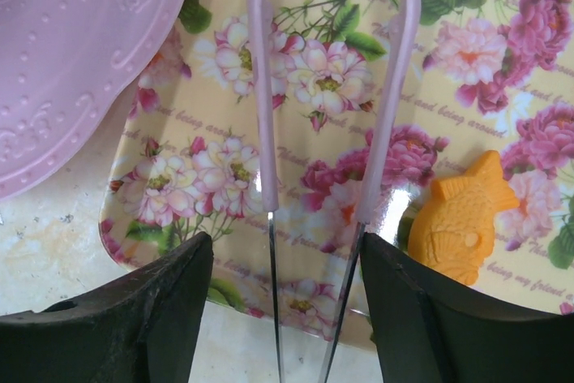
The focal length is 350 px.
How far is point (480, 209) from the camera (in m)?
0.146
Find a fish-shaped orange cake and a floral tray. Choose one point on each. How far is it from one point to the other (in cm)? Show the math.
Fish-shaped orange cake: pixel (460, 229), depth ≈ 14.4 cm
Floral tray: pixel (181, 180), depth ≈ 16.2 cm
Difference in the image plane ≈ 12.3 cm
Depth difference = 16.2 - 14.4 = 1.8 cm
Distance = √(difference in the image plane² + depth difference²) = √(12.3² + 1.8²) = 12.4 cm
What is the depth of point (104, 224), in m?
0.148
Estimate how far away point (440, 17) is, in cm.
15.8
